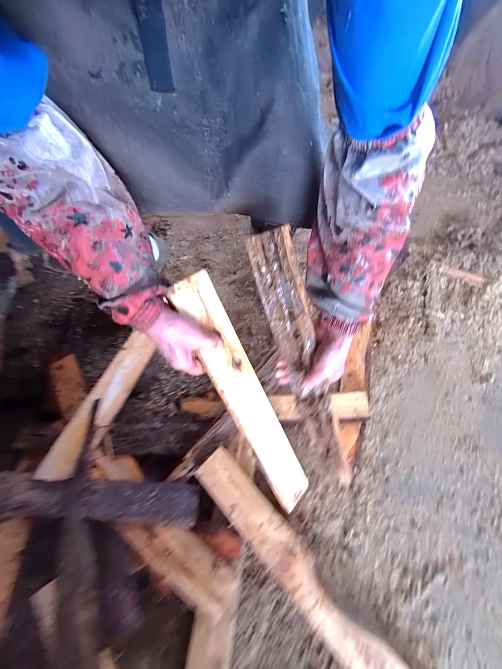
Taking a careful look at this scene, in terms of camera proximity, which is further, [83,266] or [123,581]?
[123,581]

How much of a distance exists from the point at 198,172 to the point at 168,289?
0.592 feet

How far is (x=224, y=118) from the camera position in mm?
358

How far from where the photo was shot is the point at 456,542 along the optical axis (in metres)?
0.528

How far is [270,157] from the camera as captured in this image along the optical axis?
0.347 m

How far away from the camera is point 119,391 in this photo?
0.588 metres

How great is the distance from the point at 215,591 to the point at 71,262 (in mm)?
592

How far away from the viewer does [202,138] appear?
0.376 m

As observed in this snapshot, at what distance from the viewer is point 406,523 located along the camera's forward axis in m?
0.542

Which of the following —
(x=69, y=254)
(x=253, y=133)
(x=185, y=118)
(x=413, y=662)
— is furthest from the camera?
(x=413, y=662)

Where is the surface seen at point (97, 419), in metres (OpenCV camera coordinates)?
(-0.327, 0.182, 0.544)

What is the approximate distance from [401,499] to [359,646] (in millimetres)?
258

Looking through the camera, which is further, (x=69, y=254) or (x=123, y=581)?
(x=123, y=581)

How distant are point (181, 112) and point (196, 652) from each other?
0.888 m

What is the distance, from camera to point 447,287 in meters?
0.747

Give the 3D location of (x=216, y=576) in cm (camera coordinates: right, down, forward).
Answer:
(-6.4, 44.8, 47.3)

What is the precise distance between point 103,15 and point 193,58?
110 millimetres

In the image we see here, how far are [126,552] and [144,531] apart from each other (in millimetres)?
76

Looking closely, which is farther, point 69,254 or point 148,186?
point 148,186

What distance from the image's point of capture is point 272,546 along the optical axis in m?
0.497

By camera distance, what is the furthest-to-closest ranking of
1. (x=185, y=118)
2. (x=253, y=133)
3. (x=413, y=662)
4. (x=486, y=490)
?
(x=486, y=490)
(x=413, y=662)
(x=185, y=118)
(x=253, y=133)

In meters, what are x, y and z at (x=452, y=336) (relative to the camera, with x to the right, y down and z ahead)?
(0.550, 0.007, 0.696)

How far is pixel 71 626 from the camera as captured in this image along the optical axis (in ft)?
1.457
